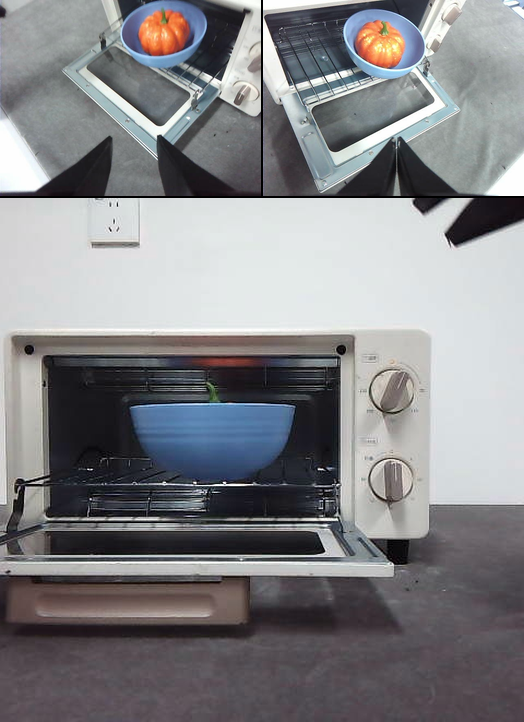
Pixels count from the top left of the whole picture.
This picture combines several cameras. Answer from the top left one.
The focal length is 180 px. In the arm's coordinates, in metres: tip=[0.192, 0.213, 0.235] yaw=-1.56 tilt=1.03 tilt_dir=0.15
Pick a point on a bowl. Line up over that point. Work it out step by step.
Bowl: pixel (195, 24)
Going straight down, the gripper lands at: (161, 195)
Error right in the picture ≈ 0.083 m
Error up in the picture ≈ 0.218 m
Picture right, in the arm's axes = (cos(yaw), sin(yaw)) = (cos(-1.56), sin(-1.56)) = (0.011, -1.000)
Picture up, in the arm's axes = (-sin(yaw), cos(yaw)) = (1.000, 0.011)
Move = error right × picture right + error up × picture up = 0.083 × (0.011, -1.000) + 0.218 × (1.000, 0.011) = (0.219, -0.081) m
New position = tip + move = (0.192, 0.213) + (0.219, -0.081) = (0.411, 0.132) m
Distance to move = √(0.219² + (-0.081)²) = 0.233 m
Lined up before moving (within 0.02 m)? 0.233 ≥ 0.02, so no
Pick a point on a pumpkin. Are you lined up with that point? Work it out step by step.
Pumpkin: pixel (163, 32)
Going straight down, the gripper lands at: (161, 195)
Error right in the picture ≈ 0.033 m
Error up in the picture ≈ 0.198 m
Picture right, in the arm's axes = (cos(yaw), sin(yaw)) = (cos(-1.56), sin(-1.56)) = (0.011, -1.000)
Picture up, in the arm's axes = (-sin(yaw), cos(yaw)) = (1.000, 0.011)
Move = error right × picture right + error up × picture up = 0.033 × (0.011, -1.000) + 0.198 × (1.000, 0.011) = (0.198, -0.031) m
New position = tip + move = (0.192, 0.213) + (0.198, -0.031) = (0.390, 0.182) m
Distance to move = √(0.198² + (-0.031)²) = 0.200 m
Lined up (within 0.02 m)? 0.200 ≥ 0.02, so no
